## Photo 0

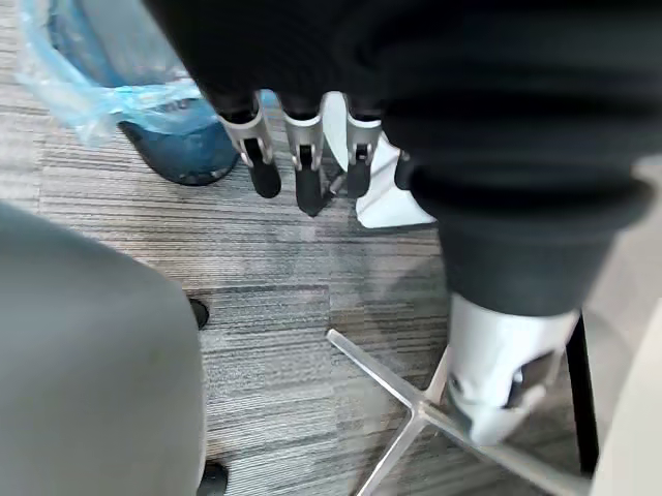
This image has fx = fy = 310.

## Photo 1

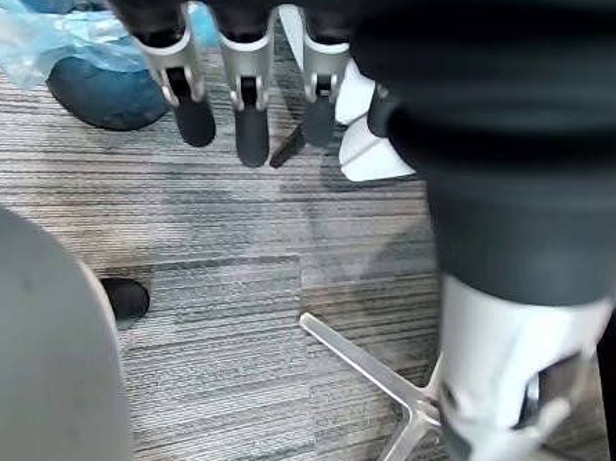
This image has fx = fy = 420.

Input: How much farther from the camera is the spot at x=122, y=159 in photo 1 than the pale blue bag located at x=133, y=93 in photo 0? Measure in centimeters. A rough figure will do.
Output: 28
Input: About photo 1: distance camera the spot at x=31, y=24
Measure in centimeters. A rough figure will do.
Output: 27
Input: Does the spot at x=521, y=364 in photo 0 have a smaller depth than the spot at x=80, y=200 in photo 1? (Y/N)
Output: Y
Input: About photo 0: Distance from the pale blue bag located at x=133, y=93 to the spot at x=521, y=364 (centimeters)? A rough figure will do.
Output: 34
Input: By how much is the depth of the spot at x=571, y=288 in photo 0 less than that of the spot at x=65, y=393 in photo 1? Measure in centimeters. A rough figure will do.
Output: 8
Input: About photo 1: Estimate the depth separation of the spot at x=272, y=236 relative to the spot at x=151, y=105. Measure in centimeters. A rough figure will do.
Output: 12
